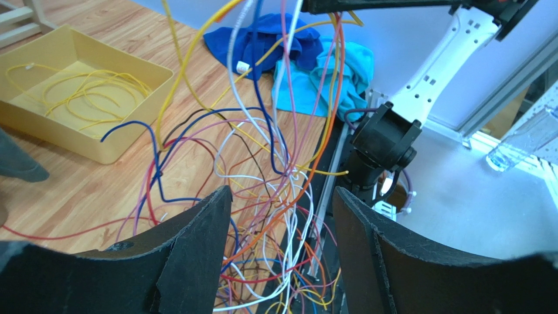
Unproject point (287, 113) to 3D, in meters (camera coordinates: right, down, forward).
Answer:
(0.009, -0.095, 0.579)

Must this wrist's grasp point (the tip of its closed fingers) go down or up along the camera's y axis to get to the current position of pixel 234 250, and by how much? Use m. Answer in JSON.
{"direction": "down", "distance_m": 0.101}

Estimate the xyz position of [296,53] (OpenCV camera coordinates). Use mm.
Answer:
(29, -222, 591)

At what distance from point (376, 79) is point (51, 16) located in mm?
716

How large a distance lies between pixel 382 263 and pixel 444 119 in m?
0.740

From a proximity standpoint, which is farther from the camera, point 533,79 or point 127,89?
point 533,79

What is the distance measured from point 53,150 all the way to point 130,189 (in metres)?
0.125

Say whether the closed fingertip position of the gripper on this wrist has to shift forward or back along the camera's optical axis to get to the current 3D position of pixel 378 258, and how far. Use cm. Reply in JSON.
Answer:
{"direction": "back", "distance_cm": 7.1}

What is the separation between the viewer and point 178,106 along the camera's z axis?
1.673 feet

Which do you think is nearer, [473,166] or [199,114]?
[199,114]

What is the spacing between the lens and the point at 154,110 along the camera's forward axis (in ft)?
1.495

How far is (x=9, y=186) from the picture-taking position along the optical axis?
1.143ft

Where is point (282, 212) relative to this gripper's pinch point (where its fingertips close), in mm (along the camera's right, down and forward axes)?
(0, 58, 261)

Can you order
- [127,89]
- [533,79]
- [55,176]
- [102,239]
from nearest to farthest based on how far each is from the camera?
1. [102,239]
2. [55,176]
3. [127,89]
4. [533,79]

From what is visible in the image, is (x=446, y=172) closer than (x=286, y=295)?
No

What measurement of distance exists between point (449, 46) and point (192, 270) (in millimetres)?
441

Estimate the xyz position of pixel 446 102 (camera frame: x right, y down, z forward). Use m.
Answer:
(0.388, -0.135, 0.668)

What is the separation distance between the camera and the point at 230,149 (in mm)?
480

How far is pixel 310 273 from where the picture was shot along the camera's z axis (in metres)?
0.379

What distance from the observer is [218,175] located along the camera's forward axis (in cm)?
43.3

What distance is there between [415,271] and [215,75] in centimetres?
59.6

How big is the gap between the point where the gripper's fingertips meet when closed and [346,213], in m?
0.042

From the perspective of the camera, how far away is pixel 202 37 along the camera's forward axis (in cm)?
67.1

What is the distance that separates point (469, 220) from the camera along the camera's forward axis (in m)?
0.523

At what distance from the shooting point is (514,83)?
582 mm

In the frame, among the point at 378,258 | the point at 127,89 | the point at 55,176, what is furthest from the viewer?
the point at 127,89

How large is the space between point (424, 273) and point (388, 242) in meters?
0.025
